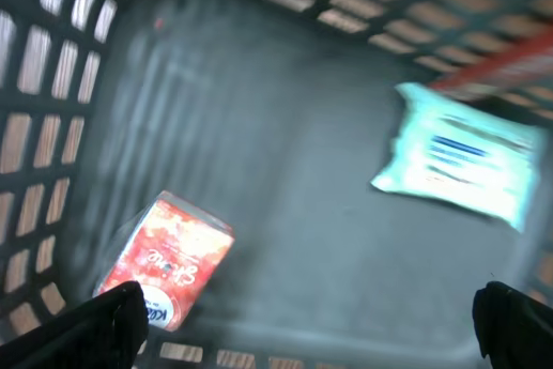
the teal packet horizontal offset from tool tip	11 cm to the right
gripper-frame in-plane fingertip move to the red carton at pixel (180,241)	8 cm to the left, 5 cm down
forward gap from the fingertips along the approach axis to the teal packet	15 cm
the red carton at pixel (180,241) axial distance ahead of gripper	10 cm
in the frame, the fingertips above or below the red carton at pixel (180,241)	below
